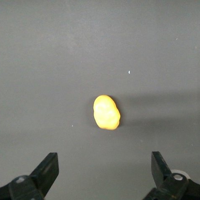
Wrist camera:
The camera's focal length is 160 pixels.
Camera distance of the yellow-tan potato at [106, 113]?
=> Depth: 40.5 cm.
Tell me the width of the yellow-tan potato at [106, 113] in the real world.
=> Something like 6.7 cm.
